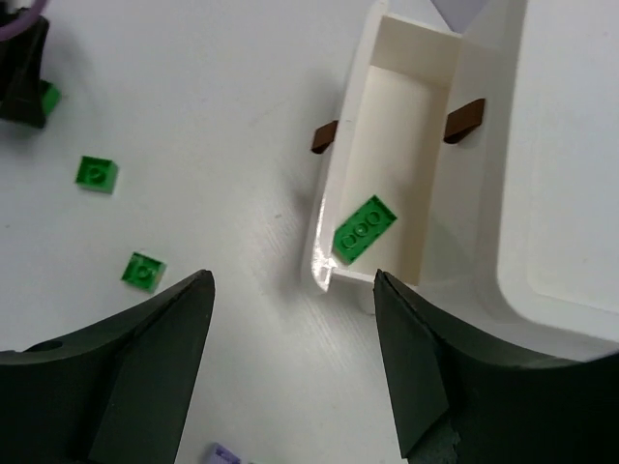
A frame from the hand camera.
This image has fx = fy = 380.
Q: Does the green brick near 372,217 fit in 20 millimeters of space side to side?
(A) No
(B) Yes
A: A
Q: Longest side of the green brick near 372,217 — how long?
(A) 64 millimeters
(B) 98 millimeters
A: A
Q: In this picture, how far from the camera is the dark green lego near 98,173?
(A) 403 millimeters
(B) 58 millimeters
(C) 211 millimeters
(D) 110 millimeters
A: A
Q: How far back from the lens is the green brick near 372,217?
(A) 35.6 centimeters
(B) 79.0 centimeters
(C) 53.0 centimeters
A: A
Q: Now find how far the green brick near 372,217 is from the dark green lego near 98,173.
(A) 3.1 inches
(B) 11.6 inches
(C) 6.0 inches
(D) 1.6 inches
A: B
